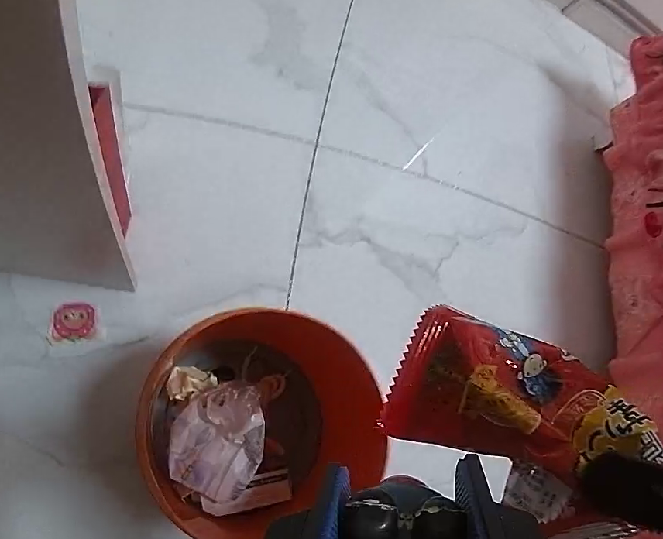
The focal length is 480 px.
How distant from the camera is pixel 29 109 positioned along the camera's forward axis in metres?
0.225

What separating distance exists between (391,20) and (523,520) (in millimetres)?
1007

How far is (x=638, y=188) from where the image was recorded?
0.785 m

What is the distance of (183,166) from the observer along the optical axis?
682 millimetres

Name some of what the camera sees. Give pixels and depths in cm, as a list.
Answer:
- sticker (72,323): 57.2 cm
- orange trash bin (262,430): 49.5 cm

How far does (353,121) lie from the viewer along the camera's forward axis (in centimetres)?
79.4

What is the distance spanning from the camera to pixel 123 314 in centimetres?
59.8

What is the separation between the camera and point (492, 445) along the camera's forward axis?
0.465 ft

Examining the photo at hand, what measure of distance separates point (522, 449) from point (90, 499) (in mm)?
582

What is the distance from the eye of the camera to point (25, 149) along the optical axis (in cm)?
26.5

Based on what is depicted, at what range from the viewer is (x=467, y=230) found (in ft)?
2.634

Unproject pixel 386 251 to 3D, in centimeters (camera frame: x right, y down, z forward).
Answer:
(8.5, -2.9, 74.2)

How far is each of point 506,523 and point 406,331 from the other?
63.7 cm

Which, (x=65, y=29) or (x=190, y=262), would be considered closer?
(x=65, y=29)

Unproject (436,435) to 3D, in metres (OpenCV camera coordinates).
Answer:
(0.035, 0.055, 0.149)

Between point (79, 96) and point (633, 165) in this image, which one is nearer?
point (79, 96)

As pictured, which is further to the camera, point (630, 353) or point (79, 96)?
point (630, 353)

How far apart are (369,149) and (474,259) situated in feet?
0.846
